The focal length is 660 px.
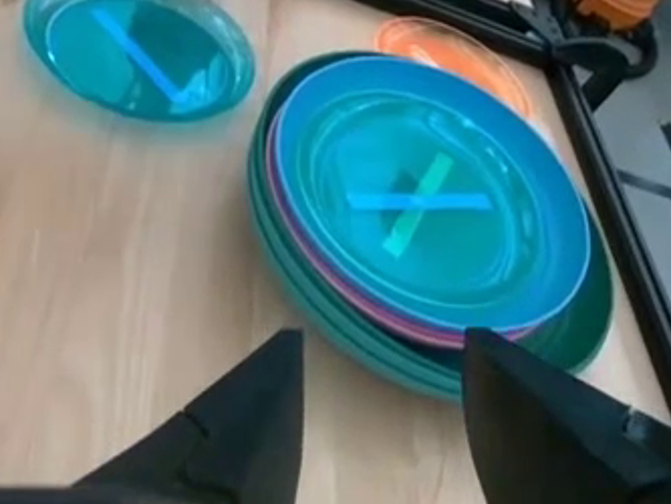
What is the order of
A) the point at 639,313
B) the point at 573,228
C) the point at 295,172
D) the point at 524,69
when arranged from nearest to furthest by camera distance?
the point at 295,172
the point at 573,228
the point at 639,313
the point at 524,69

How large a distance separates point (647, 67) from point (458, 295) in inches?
119.82

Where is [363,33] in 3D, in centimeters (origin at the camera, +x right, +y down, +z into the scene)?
(2.4, -19.2, 57.4)

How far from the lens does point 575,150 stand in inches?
23.58

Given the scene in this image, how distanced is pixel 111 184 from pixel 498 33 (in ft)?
1.398

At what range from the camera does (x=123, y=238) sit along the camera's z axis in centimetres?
35.7

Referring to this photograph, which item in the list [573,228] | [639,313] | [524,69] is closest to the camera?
[573,228]

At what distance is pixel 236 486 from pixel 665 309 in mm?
500

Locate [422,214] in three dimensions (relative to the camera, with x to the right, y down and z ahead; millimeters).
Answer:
(51, -22, 388)

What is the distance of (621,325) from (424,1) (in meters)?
0.347

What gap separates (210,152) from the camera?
420mm

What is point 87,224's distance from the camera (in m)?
0.352

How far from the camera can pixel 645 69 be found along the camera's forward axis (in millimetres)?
2941

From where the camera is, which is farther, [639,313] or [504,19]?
[504,19]

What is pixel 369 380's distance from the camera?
0.370 metres

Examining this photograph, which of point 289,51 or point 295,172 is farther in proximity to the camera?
point 289,51

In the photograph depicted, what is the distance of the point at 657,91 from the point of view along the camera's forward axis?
2870mm

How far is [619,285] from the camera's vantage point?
1.671ft

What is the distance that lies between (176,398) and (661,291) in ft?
1.222

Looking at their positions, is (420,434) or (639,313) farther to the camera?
(639,313)

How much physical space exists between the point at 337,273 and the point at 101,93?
20.3 cm

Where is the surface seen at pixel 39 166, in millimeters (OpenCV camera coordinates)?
(-166, -48, 360)

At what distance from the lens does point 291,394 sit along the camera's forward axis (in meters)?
0.085
